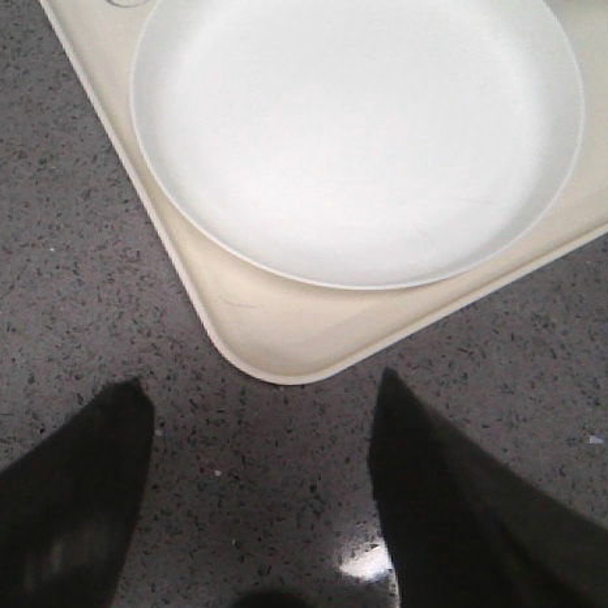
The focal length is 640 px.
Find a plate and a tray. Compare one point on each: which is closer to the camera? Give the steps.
Plate: pixel (369, 144), depth ≈ 27.5 cm
Tray: pixel (285, 332), depth ≈ 24.6 cm
Comparison: 24.6 < 27.5
Answer: tray
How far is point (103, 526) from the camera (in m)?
0.10
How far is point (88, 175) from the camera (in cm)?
27.2
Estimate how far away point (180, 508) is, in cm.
22.4
